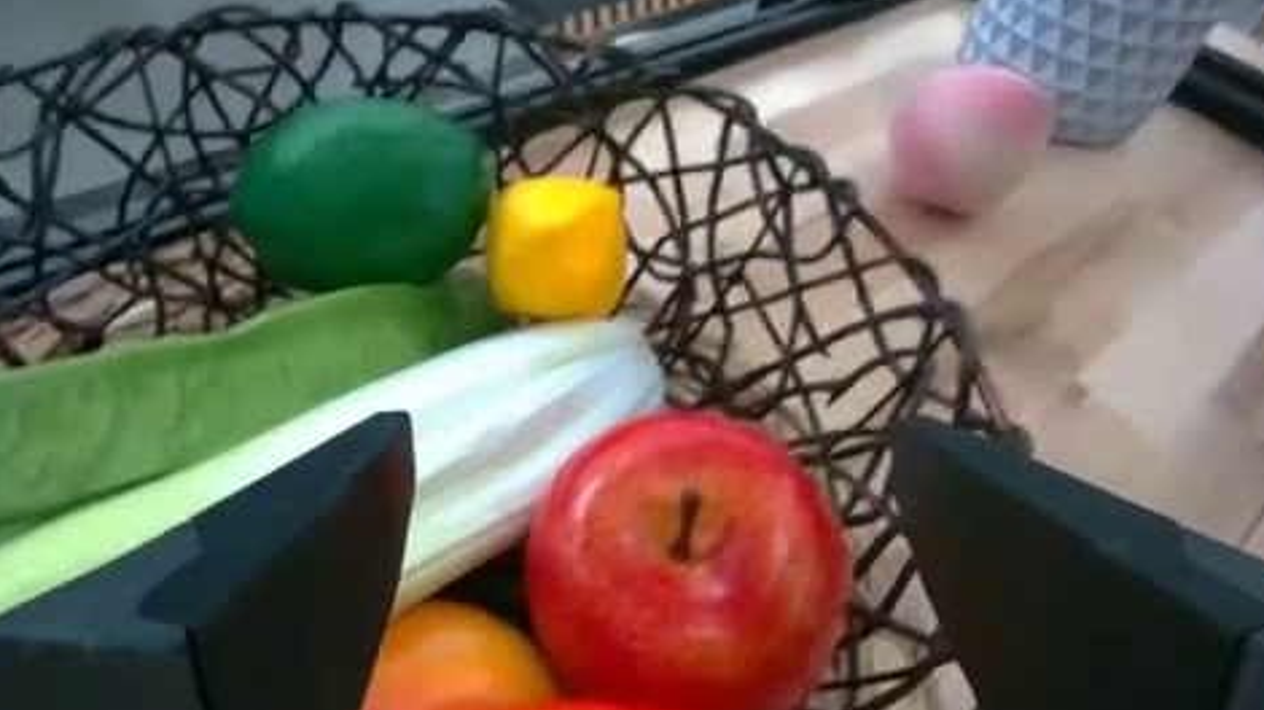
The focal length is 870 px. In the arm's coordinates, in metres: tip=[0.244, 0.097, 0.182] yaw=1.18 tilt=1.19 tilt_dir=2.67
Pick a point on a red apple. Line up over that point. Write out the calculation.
Red apple: pixel (687, 574)
Where the gripper would land: below the image
Gap right in the image ≈ 0.032 m
Gap up in the image ≈ 0.037 m
Image right, in the arm's axes = (cos(yaw), sin(yaw)) = (cos(1.18), sin(1.18)) = (0.381, 0.925)
Image up, in the arm's axes = (-sin(yaw), cos(yaw)) = (-0.925, 0.381)
Move = gap right × image right + gap up × image up = 0.032 × (0.381, 0.925) + 0.037 × (-0.925, 0.381) = (-0.022, 0.044) m
Target = tip + move = (0.244, 0.097) + (-0.022, 0.044) = (0.222, 0.141) m
Length of the move = √((-0.022)² + 0.044²) = 0.049 m
Lined up before the move (within 0.02 m)? 0.049 ≥ 0.02, so no
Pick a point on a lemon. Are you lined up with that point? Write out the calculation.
Lemon: pixel (558, 246)
Where the gripper would land: below the image
Gap right in the image ≈ -0.001 m
Gap up in the image ≈ 0.148 m
Image right, in the arm's axes = (cos(yaw), sin(yaw)) = (cos(1.18), sin(1.18)) = (0.381, 0.925)
Image up, in the arm's axes = (-sin(yaw), cos(yaw)) = (-0.925, 0.381)
Move = gap right × image right + gap up × image up = -0.001 × (0.381, 0.925) + 0.148 × (-0.925, 0.381) = (-0.137, 0.055) m
Target = tip + move = (0.244, 0.097) + (-0.137, 0.055) = (0.107, 0.152) m
Length of the move = √((-0.137)² + 0.055²) = 0.148 m
Lined up (within 0.02 m)? 0.148 ≥ 0.02, so no
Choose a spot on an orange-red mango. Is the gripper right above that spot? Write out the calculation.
Orange-red mango: pixel (445, 665)
Where the gripper would land: below the image
Gap right in the image ≈ -0.020 m
Gap up in the image ≈ 0.024 m
Image right, in the arm's axes = (cos(yaw), sin(yaw)) = (cos(1.18), sin(1.18)) = (0.381, 0.925)
Image up, in the arm's axes = (-sin(yaw), cos(yaw)) = (-0.925, 0.381)
Move = gap right × image right + gap up × image up = -0.020 × (0.381, 0.925) + 0.024 × (-0.925, 0.381) = (-0.030, -0.009) m
Target = tip + move = (0.244, 0.097) + (-0.030, -0.009) = (0.214, 0.088) m
Length of the move = √((-0.030)² + (-0.009)²) = 0.031 m
Lined up (within 0.02 m)? 0.031 ≥ 0.02, so no
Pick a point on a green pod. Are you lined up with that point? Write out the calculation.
Green pod: pixel (33, 453)
Where the gripper would land: below the image
Gap right in the image ≈ -0.111 m
Gap up in the image ≈ 0.044 m
Image right, in the arm's axes = (cos(yaw), sin(yaw)) = (cos(1.18), sin(1.18)) = (0.381, 0.925)
Image up, in the arm's axes = (-sin(yaw), cos(yaw)) = (-0.925, 0.381)
Move = gap right × image right + gap up × image up = -0.111 × (0.381, 0.925) + 0.044 × (-0.925, 0.381) = (-0.083, -0.086) m
Target = tip + move = (0.244, 0.097) + (-0.083, -0.086) = (0.161, 0.011) m
Length of the move = √((-0.083)² + (-0.086)²) = 0.120 m
Lined up (within 0.02 m)? 0.120 ≥ 0.02, so no
